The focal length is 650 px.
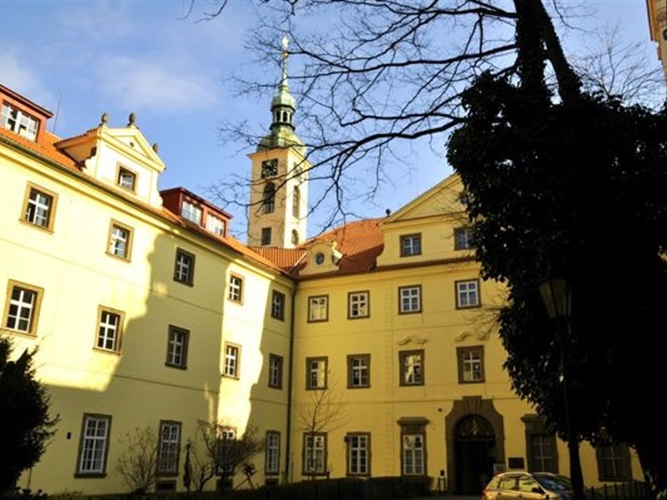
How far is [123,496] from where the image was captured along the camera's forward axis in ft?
59.7

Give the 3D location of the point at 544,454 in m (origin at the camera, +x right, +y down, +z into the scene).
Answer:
(8.27, 8.02, 25.54)

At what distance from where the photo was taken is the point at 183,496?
1837 cm

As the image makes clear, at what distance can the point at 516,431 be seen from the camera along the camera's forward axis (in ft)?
86.0

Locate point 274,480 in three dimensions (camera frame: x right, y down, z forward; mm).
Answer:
(-2588, 10164, 28911)

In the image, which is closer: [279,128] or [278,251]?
[278,251]

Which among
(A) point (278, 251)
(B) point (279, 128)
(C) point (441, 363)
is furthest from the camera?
(B) point (279, 128)

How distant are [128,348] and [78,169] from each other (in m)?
6.27

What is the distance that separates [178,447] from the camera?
23856mm

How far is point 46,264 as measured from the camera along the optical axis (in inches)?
779

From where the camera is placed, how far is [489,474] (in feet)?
89.8

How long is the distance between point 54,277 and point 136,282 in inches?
138

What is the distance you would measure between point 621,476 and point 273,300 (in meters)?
16.5

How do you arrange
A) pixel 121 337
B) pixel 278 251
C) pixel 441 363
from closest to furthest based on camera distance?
1. pixel 121 337
2. pixel 441 363
3. pixel 278 251

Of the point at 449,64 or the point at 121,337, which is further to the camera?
the point at 121,337

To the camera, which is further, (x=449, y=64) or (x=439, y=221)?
(x=439, y=221)

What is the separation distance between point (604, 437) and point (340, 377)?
20.1 metres

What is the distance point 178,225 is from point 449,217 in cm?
1182

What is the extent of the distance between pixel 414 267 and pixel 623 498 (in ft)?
56.0

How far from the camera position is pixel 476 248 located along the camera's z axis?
37.2 feet

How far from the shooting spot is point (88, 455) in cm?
2026

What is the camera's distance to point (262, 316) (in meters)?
30.2

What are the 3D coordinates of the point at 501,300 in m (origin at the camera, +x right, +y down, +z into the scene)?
(7.11, 2.13, 27.63)
